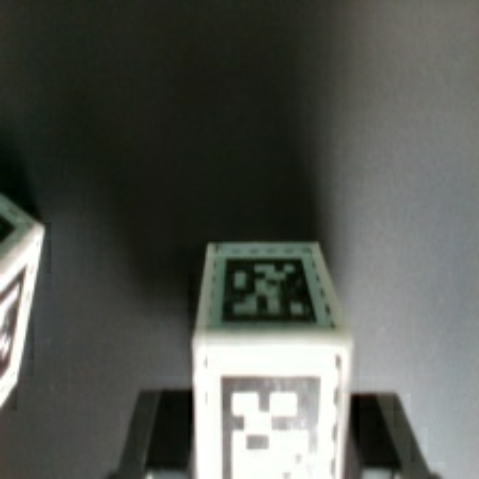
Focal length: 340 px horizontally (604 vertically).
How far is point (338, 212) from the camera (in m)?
0.091
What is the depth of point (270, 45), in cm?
8.2
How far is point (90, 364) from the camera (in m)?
0.098
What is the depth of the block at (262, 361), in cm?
6.3
